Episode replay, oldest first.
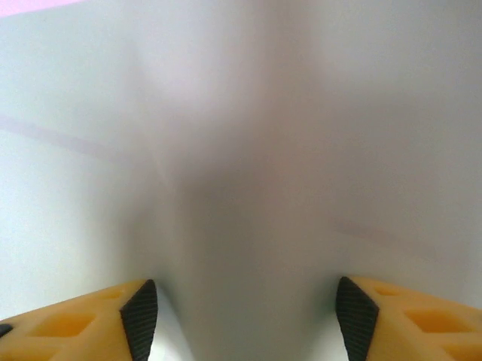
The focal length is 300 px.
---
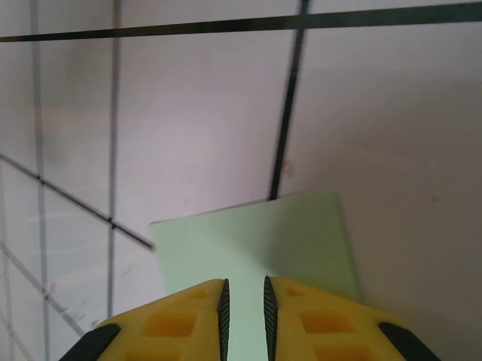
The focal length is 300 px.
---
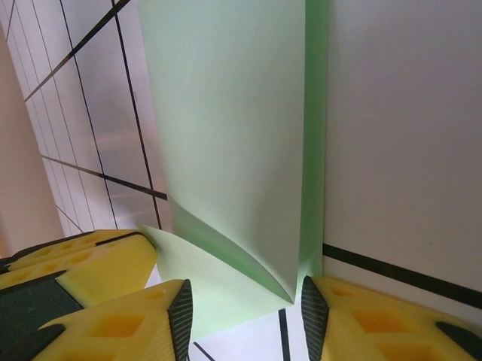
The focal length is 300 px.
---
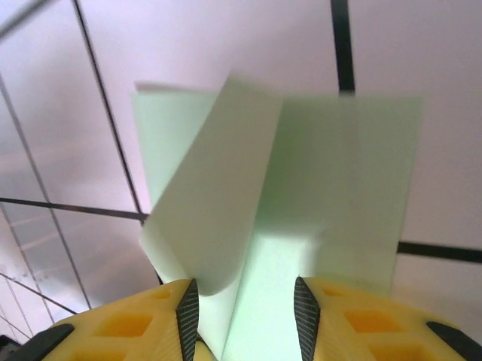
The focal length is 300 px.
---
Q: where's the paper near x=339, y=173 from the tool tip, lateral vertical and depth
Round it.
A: Right 2 cm, up 4 cm, forward 1 cm.
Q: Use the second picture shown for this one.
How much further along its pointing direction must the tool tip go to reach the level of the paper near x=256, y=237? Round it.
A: 2 cm.
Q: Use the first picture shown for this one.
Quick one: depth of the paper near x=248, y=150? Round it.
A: 8 cm.
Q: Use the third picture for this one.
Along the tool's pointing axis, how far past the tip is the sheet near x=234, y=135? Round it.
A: 3 cm.
